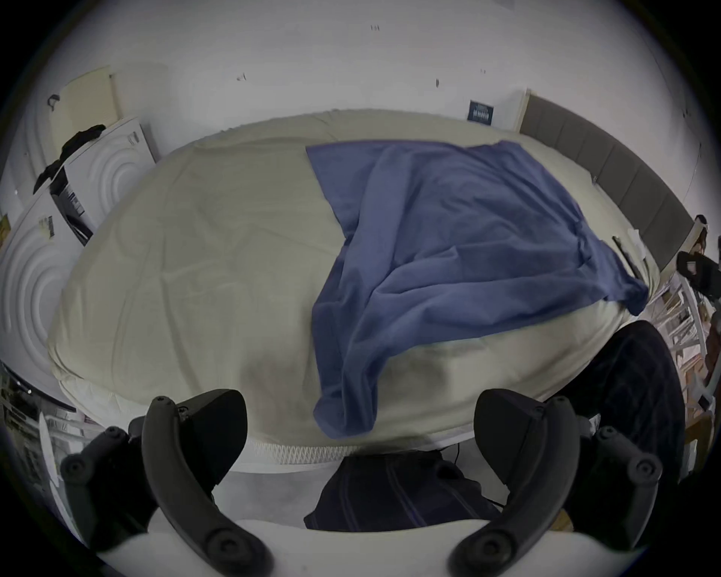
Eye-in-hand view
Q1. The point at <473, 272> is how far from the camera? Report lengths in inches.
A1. 7.8

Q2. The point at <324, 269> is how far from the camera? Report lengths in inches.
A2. 8.1

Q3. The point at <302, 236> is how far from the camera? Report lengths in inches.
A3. 9.2

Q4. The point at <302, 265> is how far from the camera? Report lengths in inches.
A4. 8.2

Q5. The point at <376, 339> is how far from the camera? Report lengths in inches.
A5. 5.9

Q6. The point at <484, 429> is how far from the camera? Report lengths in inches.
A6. 2.6

